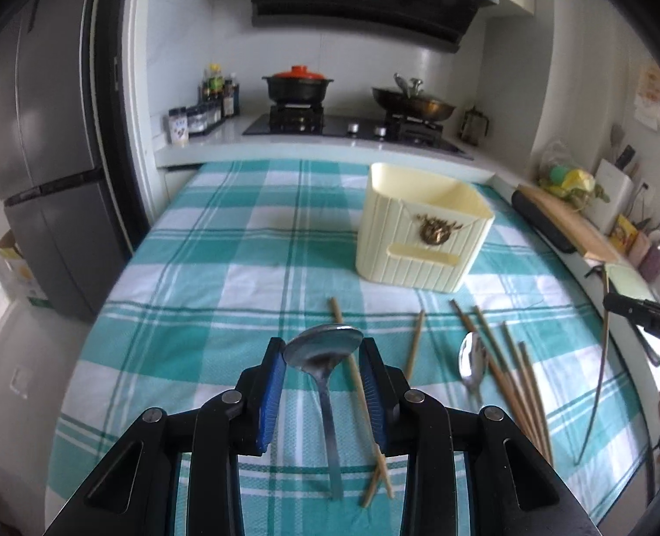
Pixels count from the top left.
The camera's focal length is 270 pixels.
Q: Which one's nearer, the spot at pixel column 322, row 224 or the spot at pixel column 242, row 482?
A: The spot at pixel column 242, row 482
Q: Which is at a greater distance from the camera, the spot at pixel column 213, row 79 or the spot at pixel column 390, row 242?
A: The spot at pixel column 213, row 79
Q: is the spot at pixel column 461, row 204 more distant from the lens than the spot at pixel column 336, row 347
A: Yes
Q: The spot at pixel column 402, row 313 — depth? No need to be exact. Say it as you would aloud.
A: Thirteen inches
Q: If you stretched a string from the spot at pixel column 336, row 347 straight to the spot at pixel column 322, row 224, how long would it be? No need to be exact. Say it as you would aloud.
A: Fourteen inches
